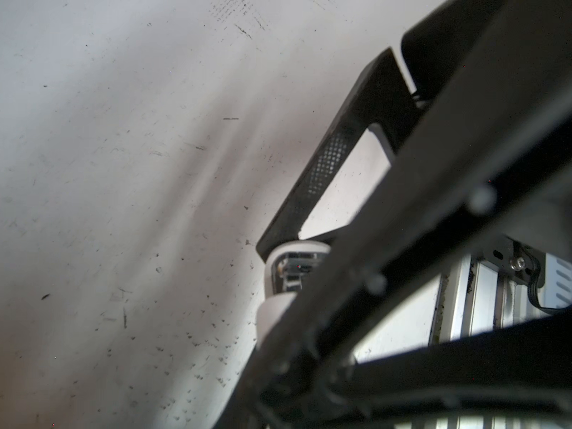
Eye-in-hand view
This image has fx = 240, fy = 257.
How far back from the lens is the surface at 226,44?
22.8 cm.
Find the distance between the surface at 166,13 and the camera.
Somewhere near 22.6 cm.
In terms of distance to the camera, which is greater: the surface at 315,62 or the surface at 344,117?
The surface at 315,62 is the farther one.
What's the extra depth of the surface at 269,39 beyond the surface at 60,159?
The surface at 269,39 is farther by 6.2 cm.
